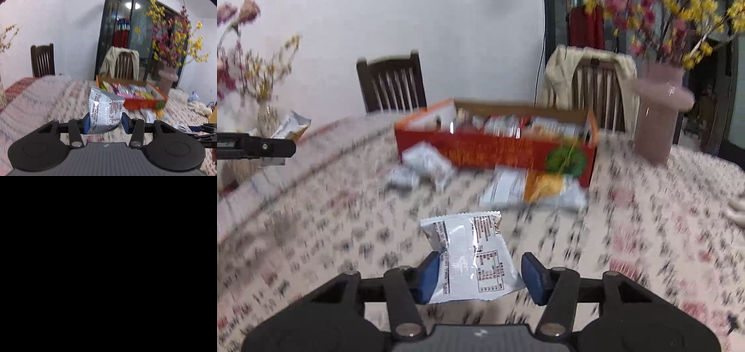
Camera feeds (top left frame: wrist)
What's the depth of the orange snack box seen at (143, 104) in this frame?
40 centimeters.
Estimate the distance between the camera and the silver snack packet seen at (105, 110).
13 centimeters.
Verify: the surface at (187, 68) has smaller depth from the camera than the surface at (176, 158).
No.
